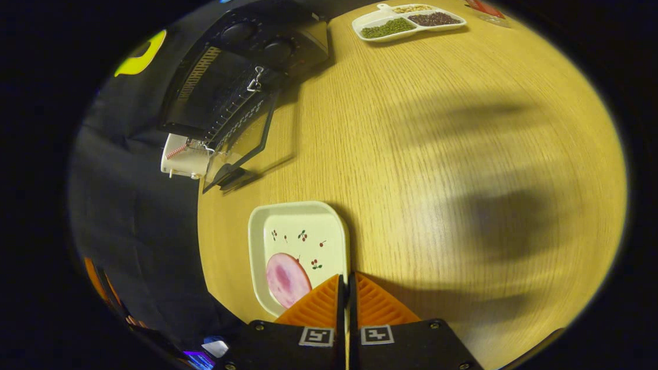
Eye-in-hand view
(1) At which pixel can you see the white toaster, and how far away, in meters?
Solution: no white toaster in this image
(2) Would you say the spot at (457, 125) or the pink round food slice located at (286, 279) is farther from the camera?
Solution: the pink round food slice located at (286, 279)
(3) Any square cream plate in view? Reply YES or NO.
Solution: YES
